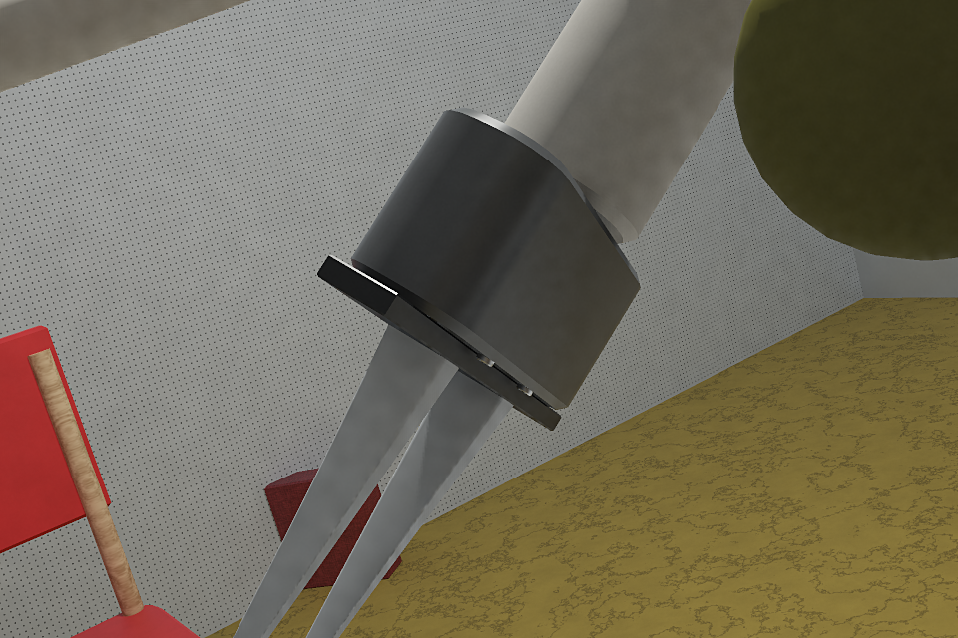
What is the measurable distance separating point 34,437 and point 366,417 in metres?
1.22

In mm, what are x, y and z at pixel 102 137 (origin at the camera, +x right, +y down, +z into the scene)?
(-792, -383, 2344)

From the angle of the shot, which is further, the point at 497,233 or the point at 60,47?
the point at 497,233

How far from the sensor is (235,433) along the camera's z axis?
2511 millimetres

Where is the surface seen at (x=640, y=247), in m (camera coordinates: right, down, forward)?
(0.456, -0.202, 3.155)

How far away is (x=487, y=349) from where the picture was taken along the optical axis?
281 millimetres

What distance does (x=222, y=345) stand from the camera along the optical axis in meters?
2.49

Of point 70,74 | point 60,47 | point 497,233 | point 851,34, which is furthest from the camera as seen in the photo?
point 70,74

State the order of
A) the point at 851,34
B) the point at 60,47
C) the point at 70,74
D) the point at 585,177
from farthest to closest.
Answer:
the point at 70,74 → the point at 585,177 → the point at 851,34 → the point at 60,47

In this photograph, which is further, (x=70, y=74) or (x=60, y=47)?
(x=70, y=74)

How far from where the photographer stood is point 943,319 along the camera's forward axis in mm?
3226

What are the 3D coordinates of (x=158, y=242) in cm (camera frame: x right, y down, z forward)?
(-69.4, -16.5, 241.1)

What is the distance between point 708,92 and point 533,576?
82.59 inches

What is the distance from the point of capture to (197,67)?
2453mm

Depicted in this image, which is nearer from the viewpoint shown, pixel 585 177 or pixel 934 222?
pixel 934 222

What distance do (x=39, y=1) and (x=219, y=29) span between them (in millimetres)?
2475

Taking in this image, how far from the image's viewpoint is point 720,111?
3320mm

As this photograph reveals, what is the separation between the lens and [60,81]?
2297mm

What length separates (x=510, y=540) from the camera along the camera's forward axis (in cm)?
253.0

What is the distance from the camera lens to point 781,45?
17.8cm

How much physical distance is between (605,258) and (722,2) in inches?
2.97

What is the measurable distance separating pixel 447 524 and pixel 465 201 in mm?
2531
